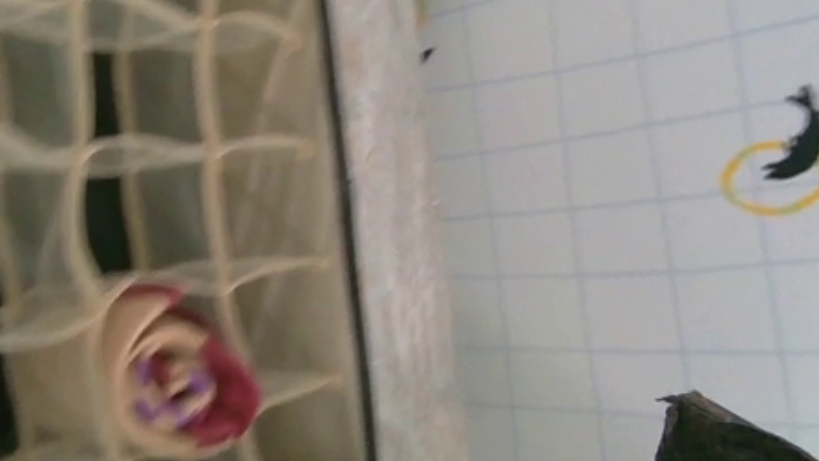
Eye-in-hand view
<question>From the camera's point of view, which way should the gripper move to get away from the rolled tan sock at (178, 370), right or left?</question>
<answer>Right</answer>
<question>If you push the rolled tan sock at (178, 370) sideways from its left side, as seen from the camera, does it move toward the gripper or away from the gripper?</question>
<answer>Toward the gripper</answer>
